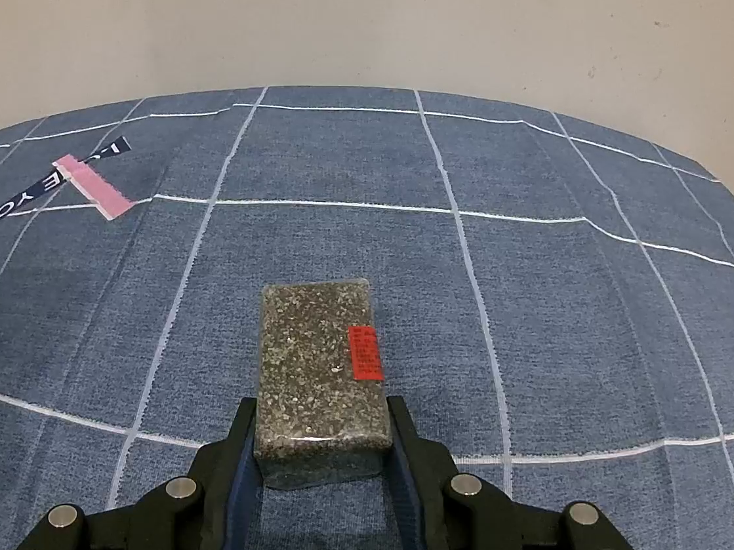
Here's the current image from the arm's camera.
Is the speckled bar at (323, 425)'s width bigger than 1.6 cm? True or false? true
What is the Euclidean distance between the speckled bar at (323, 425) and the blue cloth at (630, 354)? Estimated: 13.9 cm.
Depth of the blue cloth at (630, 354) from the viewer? Its depth is about 13.8 cm.
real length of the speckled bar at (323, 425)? Estimated 6.2 cm.
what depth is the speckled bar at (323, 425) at Its depth is about 10.1 cm.
